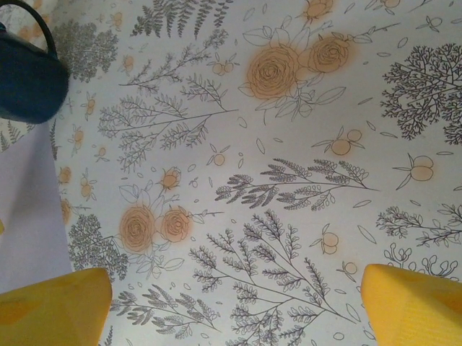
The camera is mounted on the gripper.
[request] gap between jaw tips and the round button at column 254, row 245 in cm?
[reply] Not in the image
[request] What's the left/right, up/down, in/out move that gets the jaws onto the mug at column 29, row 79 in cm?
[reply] Left 20.2 centimetres, up 3.8 centimetres and forward 22.3 centimetres
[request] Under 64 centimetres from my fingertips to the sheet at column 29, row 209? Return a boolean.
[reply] True
